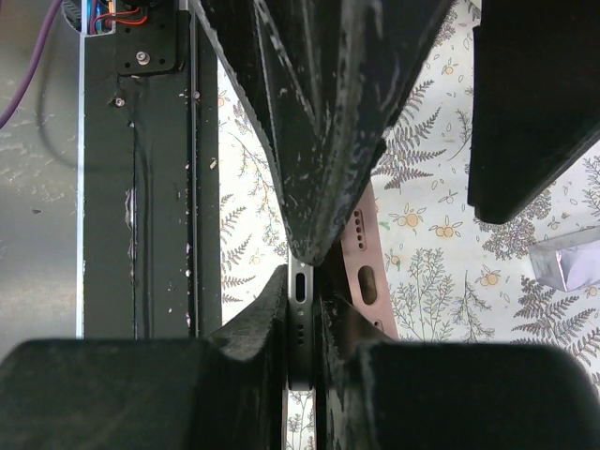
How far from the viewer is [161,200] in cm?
39.4

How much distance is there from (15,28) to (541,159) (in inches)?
22.08

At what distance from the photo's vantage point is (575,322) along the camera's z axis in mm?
341

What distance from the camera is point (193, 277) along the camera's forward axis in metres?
0.387

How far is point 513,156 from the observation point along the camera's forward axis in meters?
0.110

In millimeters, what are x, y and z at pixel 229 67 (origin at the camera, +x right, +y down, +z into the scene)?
(-17, -37, 83)

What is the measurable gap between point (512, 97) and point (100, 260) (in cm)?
40.8

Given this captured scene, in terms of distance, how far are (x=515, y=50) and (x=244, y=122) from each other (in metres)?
0.316

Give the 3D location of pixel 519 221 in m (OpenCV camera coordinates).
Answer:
(0.209, -0.007, 0.352)

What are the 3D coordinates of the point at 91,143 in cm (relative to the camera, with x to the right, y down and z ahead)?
(-23.5, -9.4, 40.3)

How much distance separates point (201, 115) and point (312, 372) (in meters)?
0.354

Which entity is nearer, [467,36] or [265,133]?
[265,133]

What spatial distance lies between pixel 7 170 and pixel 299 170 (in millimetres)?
480

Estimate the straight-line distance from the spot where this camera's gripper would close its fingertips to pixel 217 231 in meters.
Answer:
0.254

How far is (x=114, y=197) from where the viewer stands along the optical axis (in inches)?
15.61

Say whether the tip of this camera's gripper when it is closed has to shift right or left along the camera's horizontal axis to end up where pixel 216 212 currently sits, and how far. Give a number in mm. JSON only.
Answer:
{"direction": "left", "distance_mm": 91}

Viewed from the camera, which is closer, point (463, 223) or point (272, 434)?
point (272, 434)

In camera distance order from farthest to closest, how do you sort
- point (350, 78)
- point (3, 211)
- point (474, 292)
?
point (3, 211)
point (474, 292)
point (350, 78)

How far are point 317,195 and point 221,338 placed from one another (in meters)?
0.036

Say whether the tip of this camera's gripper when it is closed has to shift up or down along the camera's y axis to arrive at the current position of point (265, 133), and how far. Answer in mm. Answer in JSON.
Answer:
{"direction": "up", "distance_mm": 42}

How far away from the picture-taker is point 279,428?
9.5cm

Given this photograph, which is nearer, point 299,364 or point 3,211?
point 299,364

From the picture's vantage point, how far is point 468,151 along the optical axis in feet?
1.185

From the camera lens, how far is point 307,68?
2.51 inches

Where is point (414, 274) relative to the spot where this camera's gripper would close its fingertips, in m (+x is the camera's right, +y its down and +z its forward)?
(0.111, 0.025, 0.211)

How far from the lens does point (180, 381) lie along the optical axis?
33 mm

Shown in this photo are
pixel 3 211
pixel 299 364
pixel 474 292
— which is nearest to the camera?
pixel 299 364
